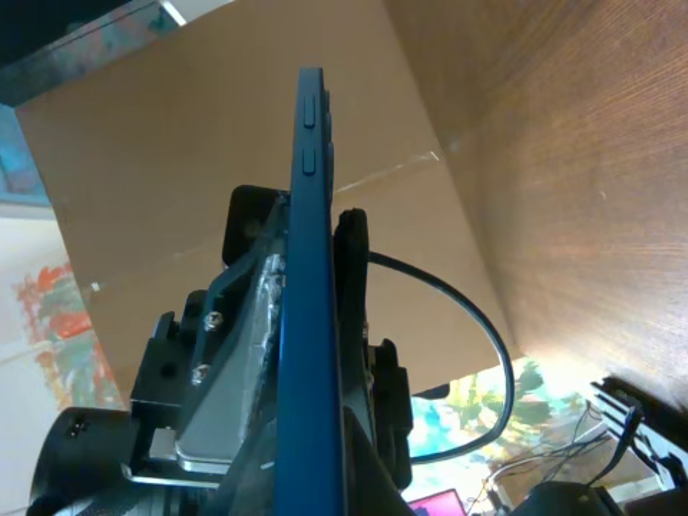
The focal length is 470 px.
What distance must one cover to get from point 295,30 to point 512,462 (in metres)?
2.20

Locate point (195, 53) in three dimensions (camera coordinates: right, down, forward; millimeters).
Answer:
(-265, -365, 813)

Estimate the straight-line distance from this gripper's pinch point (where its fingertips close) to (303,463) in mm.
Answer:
31

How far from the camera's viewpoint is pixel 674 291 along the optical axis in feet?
1.12

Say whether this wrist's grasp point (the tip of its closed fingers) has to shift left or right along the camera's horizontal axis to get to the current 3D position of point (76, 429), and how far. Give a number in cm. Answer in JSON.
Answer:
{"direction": "left", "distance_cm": 12.0}

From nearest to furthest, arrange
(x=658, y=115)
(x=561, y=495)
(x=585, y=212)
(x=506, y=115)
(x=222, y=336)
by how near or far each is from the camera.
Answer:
(x=222, y=336) → (x=658, y=115) → (x=561, y=495) → (x=585, y=212) → (x=506, y=115)

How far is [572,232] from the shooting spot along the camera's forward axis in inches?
18.19

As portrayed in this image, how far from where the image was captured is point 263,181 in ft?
2.73

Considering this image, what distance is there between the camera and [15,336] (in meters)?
1.71

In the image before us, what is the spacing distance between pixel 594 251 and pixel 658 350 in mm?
97

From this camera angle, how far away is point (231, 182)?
834mm

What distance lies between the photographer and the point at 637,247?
0.37m

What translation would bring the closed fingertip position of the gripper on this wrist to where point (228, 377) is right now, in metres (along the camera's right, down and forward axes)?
(-0.027, -0.001, 0.034)

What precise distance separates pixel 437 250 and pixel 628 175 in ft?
1.65

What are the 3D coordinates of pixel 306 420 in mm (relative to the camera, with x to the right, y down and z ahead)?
(-6, 24, 69)

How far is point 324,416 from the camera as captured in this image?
0.07m

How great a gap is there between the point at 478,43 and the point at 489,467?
224.5 centimetres

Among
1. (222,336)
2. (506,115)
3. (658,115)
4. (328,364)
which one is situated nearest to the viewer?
(328,364)

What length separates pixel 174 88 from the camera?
82.0cm

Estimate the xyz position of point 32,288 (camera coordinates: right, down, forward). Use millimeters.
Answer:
(-1190, 118, 1701)

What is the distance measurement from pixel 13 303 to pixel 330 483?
2.08 m

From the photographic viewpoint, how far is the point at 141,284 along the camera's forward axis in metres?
0.86

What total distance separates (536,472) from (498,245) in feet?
6.11

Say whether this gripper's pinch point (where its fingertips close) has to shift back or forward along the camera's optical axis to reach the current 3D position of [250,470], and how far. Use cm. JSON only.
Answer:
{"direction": "back", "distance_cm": 3.0}

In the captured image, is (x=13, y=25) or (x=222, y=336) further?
(x=13, y=25)

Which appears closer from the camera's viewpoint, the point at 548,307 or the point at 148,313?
the point at 548,307

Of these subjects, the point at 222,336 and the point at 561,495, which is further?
the point at 561,495
